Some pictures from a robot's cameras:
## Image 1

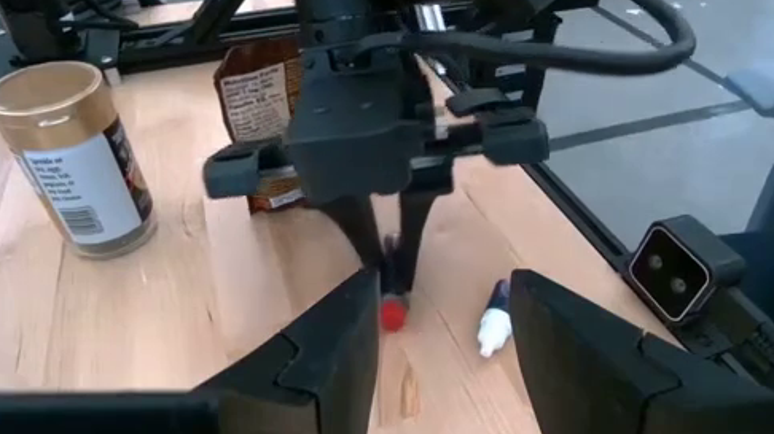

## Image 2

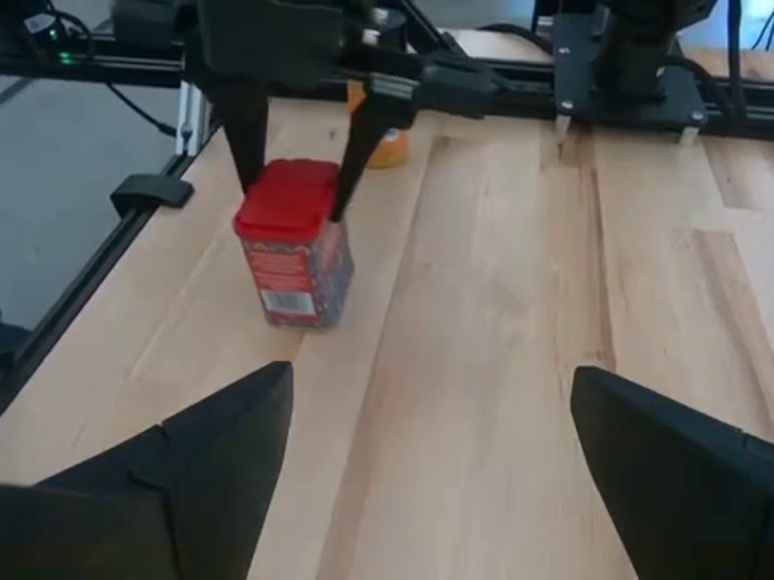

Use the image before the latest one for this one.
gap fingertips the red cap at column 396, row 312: 19.2 cm
